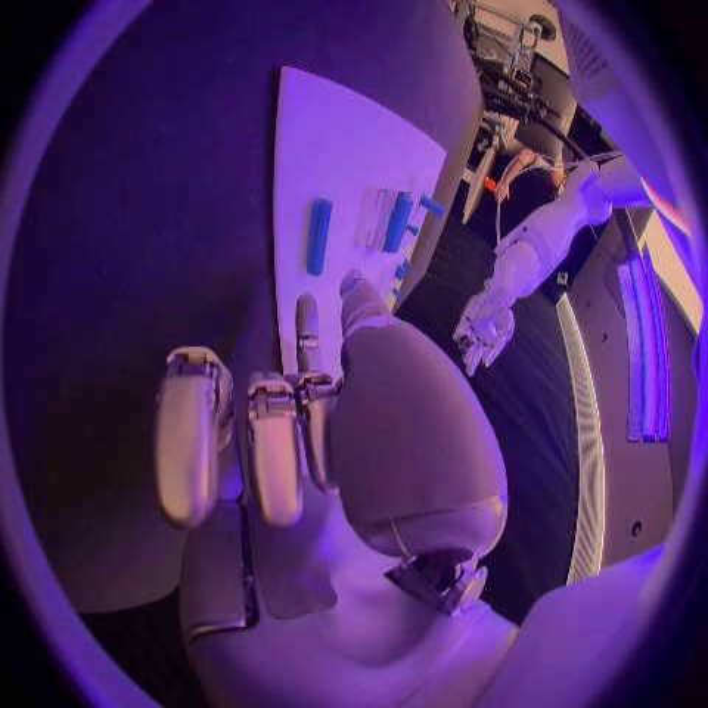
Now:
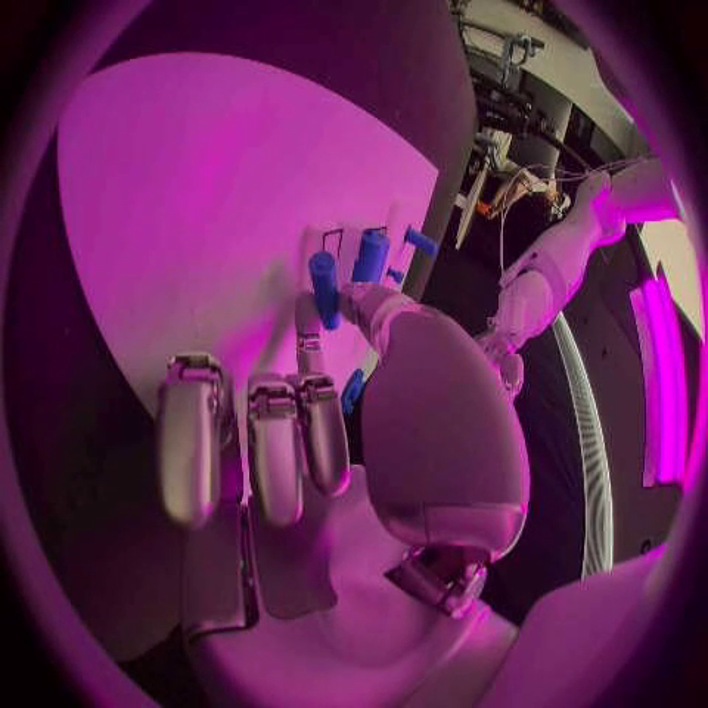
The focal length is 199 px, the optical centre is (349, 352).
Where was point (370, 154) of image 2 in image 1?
[402, 143]
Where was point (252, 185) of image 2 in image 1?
[349, 157]
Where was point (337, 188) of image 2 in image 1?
[383, 164]
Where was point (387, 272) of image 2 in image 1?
[406, 226]
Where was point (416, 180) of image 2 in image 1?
[425, 158]
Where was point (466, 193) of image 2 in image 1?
[475, 168]
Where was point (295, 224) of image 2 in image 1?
[363, 183]
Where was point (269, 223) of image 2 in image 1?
[352, 179]
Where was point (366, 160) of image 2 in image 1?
[400, 147]
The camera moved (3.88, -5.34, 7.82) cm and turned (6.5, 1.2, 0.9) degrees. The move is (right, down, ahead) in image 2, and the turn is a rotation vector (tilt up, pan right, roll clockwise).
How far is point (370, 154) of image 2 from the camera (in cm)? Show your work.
In image 1: (402, 143)
Lens distortion: too large to triangulate
Depth ≈ 12.3 cm
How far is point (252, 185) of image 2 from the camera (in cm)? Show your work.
In image 1: (349, 157)
Lens distortion: too large to triangulate
Depth ≈ 7.2 cm
